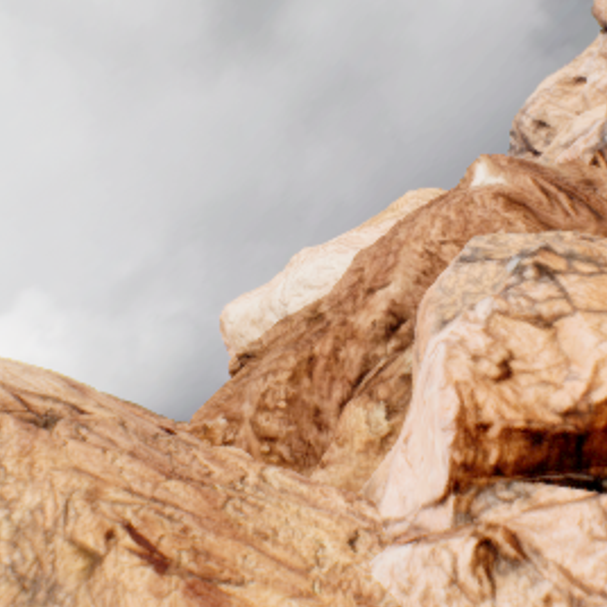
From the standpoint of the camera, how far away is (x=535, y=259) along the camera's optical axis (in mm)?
16183

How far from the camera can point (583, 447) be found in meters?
13.0

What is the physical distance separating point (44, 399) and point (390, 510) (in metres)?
8.78

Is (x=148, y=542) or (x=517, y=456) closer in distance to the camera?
(x=148, y=542)

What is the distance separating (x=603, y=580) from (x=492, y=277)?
737 cm

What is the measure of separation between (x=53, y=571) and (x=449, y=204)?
54.6 feet

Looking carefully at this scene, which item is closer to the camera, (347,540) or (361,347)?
(347,540)

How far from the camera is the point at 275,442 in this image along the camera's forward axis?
69.2ft

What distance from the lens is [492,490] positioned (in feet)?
42.3

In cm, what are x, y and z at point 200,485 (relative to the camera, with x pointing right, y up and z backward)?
(-188, -328, -1420)

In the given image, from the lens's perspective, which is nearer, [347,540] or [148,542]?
[148,542]

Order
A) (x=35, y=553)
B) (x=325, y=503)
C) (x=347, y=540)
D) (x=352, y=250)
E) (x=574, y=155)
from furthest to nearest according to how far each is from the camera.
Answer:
(x=574, y=155)
(x=352, y=250)
(x=325, y=503)
(x=347, y=540)
(x=35, y=553)

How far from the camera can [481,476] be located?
1320cm

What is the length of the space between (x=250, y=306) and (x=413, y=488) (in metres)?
26.5

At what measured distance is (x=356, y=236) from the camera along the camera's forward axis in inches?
1469

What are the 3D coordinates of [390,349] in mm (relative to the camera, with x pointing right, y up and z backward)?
(2566, -1200, -21123)

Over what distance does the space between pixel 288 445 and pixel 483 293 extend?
7518 mm

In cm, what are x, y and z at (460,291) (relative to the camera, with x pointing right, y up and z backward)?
(379, 39, -1719)

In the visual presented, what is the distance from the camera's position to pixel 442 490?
44.6ft

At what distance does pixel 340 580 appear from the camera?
40.7 ft

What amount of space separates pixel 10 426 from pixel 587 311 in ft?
36.4

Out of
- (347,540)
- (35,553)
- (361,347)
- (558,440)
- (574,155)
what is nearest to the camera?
(35,553)

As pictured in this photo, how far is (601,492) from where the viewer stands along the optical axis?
12.7m
